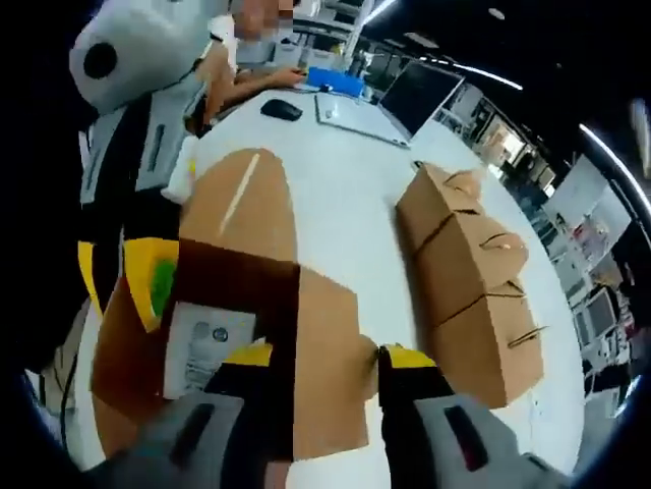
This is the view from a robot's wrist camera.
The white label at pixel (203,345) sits 0.127 m from the camera.
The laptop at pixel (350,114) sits 0.535 m from the camera.
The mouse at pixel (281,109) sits 0.410 m from the camera.
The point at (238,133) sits 0.335 m from the camera.
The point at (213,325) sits 0.139 m from the camera.
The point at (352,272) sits 0.221 m from the camera.
